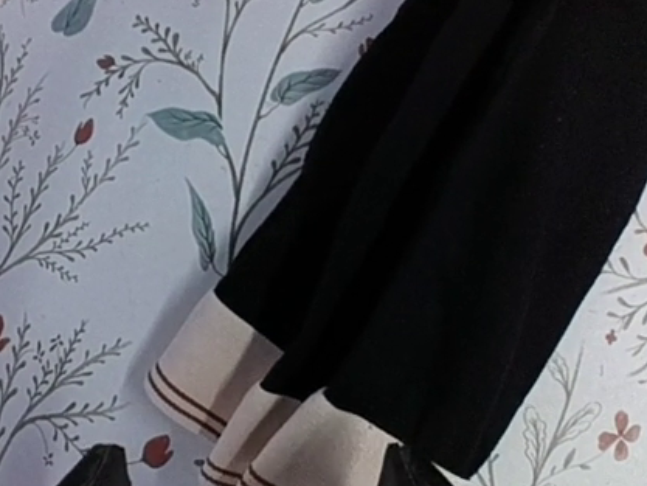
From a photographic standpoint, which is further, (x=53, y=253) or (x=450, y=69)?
(x=53, y=253)

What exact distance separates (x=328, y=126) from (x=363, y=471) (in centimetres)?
9.5

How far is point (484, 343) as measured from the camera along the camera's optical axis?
0.13 metres

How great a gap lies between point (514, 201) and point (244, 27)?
0.348 feet

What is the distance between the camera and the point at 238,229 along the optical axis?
158 mm

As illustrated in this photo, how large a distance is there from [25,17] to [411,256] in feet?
0.59

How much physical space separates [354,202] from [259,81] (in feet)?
0.20

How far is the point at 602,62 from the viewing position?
144mm

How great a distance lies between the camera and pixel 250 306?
0.15 meters

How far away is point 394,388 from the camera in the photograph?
125 mm

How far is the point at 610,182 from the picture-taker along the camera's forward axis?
0.14 m

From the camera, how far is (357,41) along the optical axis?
0.541ft

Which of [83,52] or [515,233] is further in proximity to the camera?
[83,52]

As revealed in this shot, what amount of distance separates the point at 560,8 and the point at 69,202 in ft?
0.56

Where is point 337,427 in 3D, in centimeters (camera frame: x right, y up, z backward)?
(0.4, -4.4, -12.3)

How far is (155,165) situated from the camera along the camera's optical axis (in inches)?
6.47

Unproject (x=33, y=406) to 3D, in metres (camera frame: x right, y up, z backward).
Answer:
(-0.096, -0.057, -0.155)

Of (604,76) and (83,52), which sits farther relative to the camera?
(83,52)

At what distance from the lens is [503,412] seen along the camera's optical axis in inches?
5.44

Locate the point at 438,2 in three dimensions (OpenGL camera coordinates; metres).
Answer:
(0.039, 0.076, -0.156)

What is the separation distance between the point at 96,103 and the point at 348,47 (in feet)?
0.30
